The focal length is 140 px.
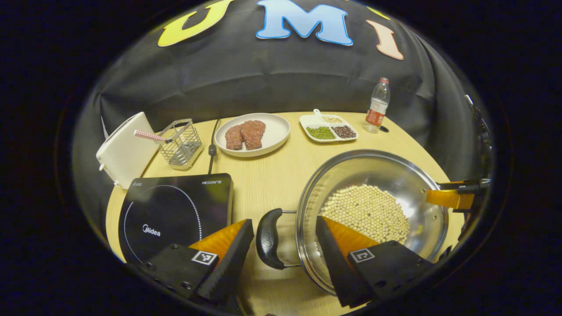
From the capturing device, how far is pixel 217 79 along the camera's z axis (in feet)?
1.30

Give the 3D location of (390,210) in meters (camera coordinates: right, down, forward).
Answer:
(0.208, 0.110, 0.190)

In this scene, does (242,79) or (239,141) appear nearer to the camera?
(239,141)

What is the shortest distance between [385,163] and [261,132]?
33.4 centimetres

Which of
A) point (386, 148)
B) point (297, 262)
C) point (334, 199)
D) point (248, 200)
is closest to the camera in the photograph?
point (297, 262)

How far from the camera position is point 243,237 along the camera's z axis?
115 mm

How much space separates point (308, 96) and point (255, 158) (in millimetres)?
367

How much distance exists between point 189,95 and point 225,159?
0.37m

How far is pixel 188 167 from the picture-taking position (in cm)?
31.9

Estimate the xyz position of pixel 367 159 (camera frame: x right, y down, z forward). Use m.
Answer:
(0.155, 0.000, 0.219)

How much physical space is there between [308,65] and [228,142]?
42.2 centimetres

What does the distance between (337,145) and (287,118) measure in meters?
0.23

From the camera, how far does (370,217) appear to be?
0.626ft

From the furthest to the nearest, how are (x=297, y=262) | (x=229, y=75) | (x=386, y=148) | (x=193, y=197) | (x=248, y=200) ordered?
(x=229, y=75) > (x=386, y=148) > (x=248, y=200) > (x=193, y=197) > (x=297, y=262)

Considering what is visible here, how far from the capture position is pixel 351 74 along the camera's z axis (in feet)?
1.38

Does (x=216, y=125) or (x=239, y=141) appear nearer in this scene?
(x=239, y=141)

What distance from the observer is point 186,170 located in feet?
1.02

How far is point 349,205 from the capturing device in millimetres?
212

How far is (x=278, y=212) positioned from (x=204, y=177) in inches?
6.07

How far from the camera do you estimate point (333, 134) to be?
0.39 metres

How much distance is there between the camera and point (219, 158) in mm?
345

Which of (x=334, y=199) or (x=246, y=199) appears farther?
(x=246, y=199)

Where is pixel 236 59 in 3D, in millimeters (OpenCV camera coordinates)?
(-155, -398, 352)
